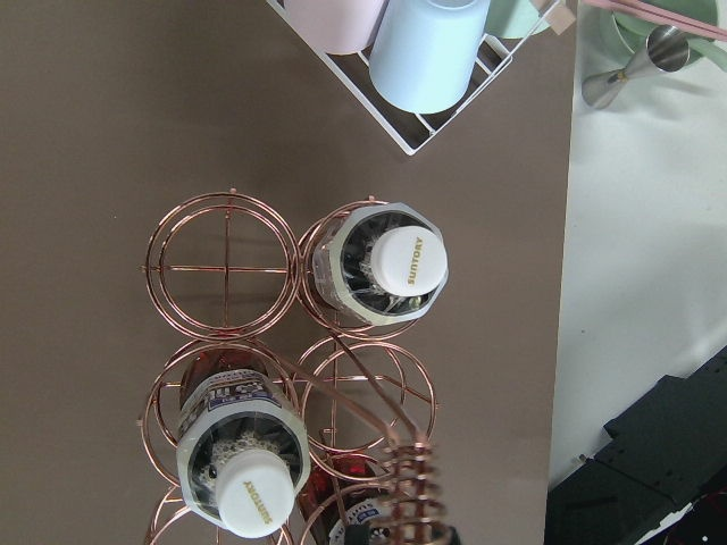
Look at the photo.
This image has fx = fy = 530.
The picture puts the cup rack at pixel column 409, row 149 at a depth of 46.8 centimeters.
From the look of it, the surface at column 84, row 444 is 42.3 centimeters from the camera.
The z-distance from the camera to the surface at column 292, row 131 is 46.0 centimeters.
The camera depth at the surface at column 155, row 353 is 43.5 centimeters.
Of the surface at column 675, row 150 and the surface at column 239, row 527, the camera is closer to the surface at column 239, row 527.
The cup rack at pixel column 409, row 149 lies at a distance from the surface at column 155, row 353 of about 27.8 centimeters.
